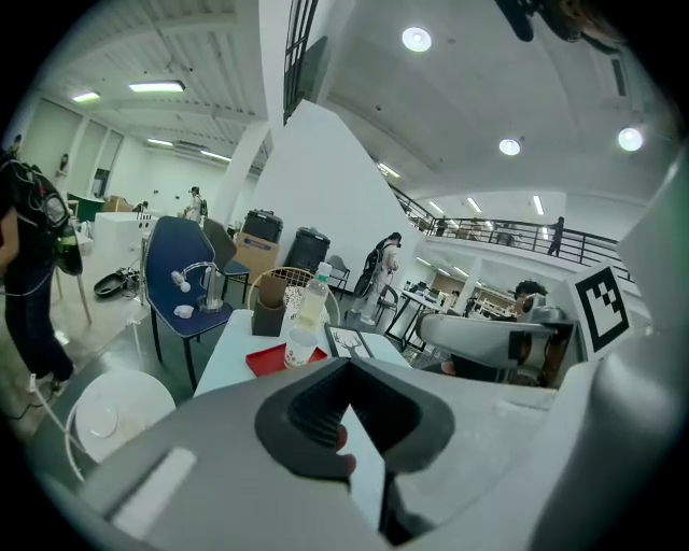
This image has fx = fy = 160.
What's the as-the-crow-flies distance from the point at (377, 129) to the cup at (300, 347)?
22.3 feet
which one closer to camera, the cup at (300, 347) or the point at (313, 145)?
the cup at (300, 347)
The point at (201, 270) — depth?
2.2 feet
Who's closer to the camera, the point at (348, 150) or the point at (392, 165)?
the point at (348, 150)
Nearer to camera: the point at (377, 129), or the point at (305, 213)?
the point at (305, 213)
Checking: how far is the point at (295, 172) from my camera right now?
8.7 feet
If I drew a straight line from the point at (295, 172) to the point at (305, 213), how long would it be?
2.7 feet
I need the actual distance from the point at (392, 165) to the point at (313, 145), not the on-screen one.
14.0 feet
